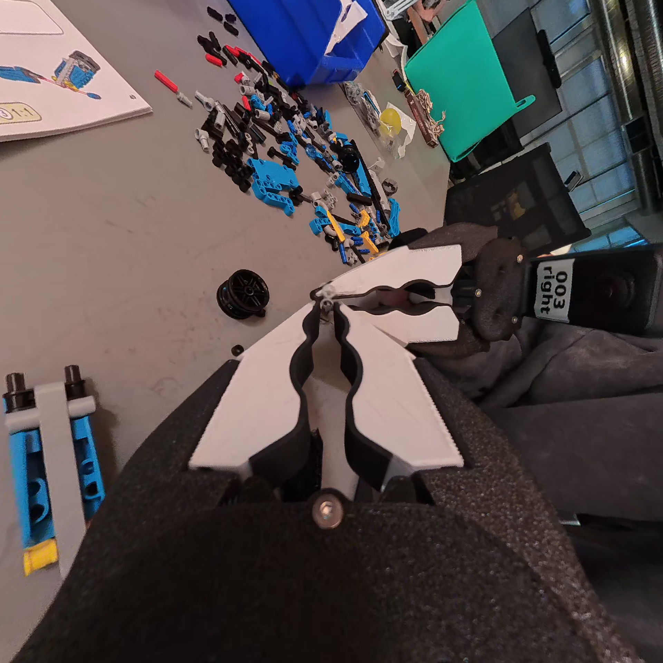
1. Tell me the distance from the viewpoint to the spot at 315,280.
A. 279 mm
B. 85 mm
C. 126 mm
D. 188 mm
A. 279 mm
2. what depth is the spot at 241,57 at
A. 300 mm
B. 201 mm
A. 300 mm
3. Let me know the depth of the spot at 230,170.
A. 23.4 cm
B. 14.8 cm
A. 23.4 cm
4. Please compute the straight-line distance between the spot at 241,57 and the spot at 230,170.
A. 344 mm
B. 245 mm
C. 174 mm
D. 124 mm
C. 174 mm
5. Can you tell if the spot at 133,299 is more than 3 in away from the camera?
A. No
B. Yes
B. Yes
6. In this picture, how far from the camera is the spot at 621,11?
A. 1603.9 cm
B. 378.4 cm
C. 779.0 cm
B. 378.4 cm
